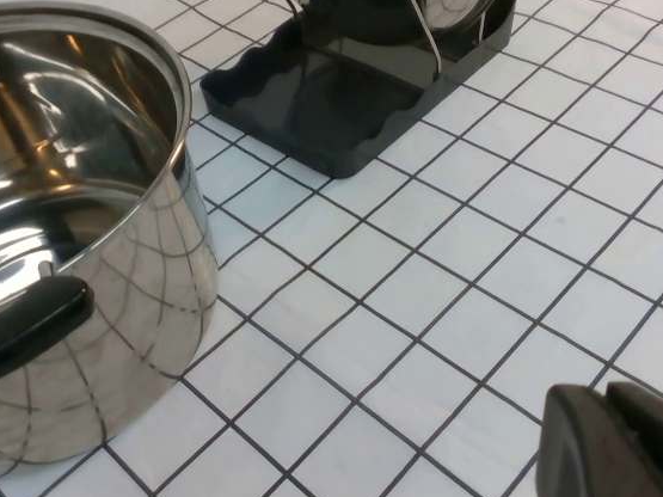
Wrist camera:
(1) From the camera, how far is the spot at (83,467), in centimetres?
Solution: It's about 34.9 centimetres away.
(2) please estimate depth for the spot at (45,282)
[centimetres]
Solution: About 23.0 centimetres.
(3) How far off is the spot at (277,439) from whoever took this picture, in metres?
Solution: The camera is 0.350 metres from the spot at (277,439).
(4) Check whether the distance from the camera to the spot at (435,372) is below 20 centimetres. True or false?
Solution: false
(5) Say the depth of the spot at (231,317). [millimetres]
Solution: About 404 millimetres from the camera.
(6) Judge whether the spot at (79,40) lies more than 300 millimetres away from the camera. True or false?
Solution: true
